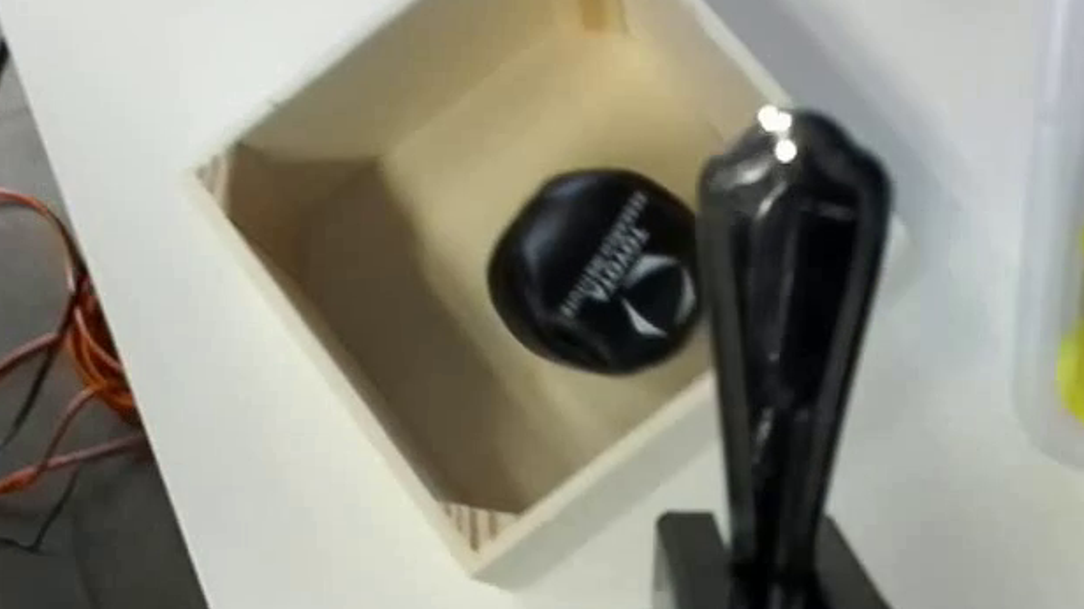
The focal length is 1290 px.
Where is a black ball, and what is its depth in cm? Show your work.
Pixel: (595, 294)
Opposite edges: (586, 170), (598, 372)
Size in the image = sqrt((598 - 586)^2 + (372 - 170)^2) = 202 px
Actual size ≈ 5.1 cm
Distance from the camera = focal length * actual size / size in the image = 1290 * 5.1 / 202 = 32.6 cm
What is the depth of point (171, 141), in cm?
40.3
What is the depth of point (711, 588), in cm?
14.5
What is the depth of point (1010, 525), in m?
0.35
